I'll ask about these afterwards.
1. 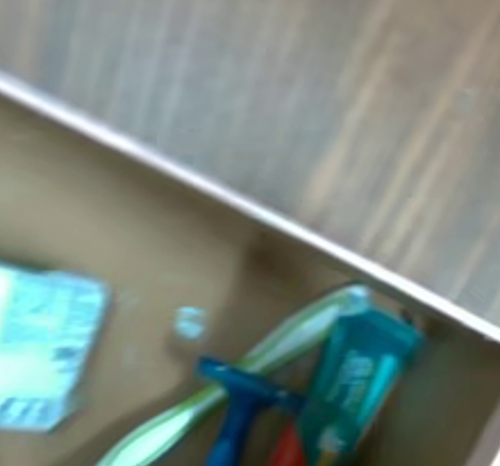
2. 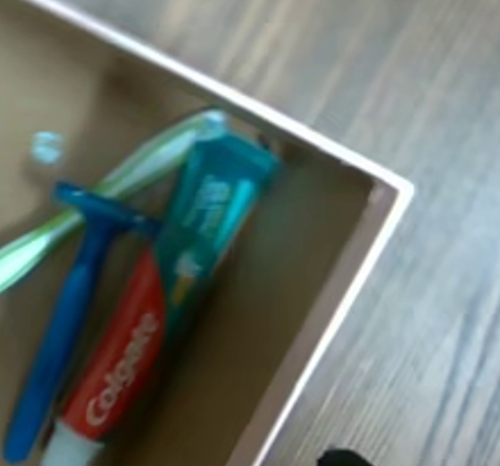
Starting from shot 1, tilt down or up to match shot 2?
down
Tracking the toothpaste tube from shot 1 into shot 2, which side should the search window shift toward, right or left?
left
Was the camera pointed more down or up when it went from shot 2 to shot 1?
up
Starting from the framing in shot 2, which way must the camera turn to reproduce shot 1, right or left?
left
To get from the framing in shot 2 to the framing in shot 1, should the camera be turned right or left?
left
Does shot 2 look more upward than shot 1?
no
